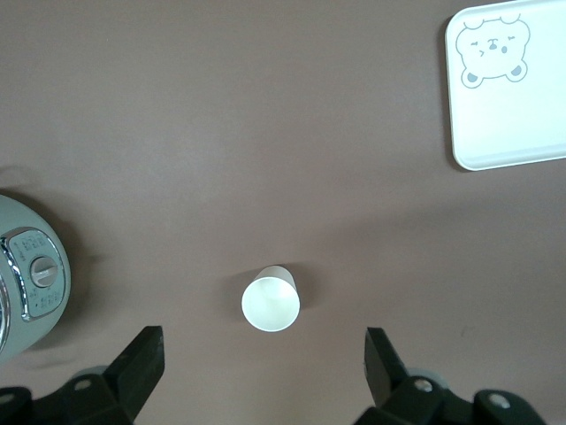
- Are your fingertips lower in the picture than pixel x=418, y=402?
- No.
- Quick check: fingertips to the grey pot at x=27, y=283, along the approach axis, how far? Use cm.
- It's 25.5 cm.
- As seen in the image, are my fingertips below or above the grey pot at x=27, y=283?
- The fingertips appear below the grey pot at x=27, y=283 in the image.
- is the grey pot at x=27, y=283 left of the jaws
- Yes.
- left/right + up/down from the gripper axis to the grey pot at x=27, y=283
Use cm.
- Go 31.1 cm to the left and 4.4 cm down.
